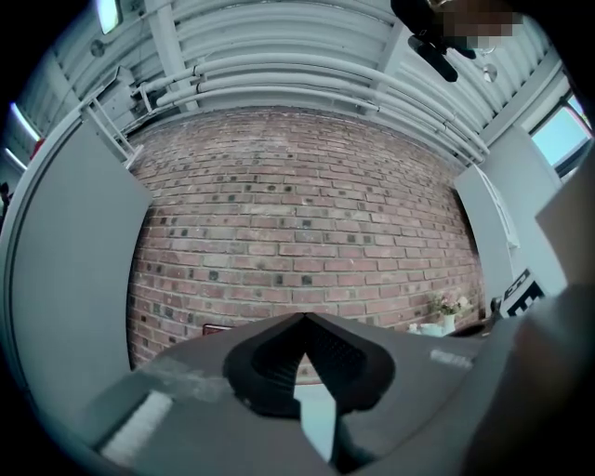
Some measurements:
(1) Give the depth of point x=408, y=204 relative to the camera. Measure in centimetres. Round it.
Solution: Depth: 69 cm.
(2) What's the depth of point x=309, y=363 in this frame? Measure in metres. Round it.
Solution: It's roughly 0.41 m from the lens.
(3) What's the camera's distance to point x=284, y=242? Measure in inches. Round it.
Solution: Its depth is about 22 in.
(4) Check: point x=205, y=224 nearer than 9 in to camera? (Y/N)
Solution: N
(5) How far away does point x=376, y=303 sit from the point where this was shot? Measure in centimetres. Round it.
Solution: Depth: 50 cm.
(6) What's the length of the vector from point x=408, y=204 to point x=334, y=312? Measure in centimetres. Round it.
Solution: Around 73 cm, point to point.
